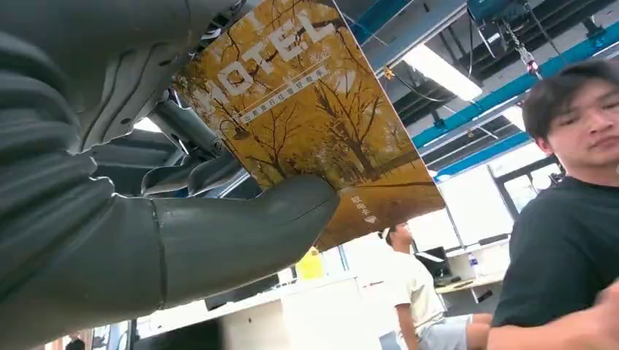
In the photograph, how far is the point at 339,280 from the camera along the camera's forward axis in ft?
1.944

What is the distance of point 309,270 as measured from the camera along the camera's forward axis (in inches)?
24.54
